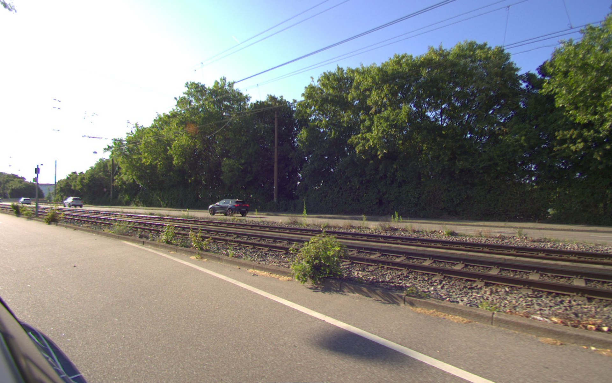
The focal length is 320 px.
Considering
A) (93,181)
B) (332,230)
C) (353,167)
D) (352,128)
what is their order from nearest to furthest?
(332,230) → (353,167) → (352,128) → (93,181)

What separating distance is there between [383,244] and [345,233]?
3285mm

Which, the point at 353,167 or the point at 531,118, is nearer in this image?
the point at 531,118

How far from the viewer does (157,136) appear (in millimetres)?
50656

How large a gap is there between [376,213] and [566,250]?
803 inches

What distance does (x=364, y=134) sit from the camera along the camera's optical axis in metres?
28.4

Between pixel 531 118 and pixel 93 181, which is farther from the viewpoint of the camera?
pixel 93 181

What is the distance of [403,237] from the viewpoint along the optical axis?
1114 cm

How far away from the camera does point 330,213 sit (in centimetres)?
3236

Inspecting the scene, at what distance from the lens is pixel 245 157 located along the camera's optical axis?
39250 mm

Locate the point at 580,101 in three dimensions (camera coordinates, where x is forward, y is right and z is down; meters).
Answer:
(20.16, 17.71, -5.46)

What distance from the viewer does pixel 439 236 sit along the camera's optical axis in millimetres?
11694

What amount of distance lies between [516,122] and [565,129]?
3.49 m

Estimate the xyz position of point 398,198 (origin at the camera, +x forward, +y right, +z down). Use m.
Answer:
(27.94, 8.53, 0.72)

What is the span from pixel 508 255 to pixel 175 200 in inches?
1991

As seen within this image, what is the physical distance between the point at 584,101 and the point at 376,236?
62.5 feet

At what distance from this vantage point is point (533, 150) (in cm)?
2246

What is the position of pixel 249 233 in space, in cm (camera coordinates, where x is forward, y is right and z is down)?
(1271, -206, 169)

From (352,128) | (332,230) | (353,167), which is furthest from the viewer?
(352,128)

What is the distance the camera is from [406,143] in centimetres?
3050

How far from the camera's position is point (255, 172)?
38667 millimetres

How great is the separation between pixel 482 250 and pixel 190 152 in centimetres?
4025

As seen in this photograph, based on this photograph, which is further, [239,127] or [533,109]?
[239,127]
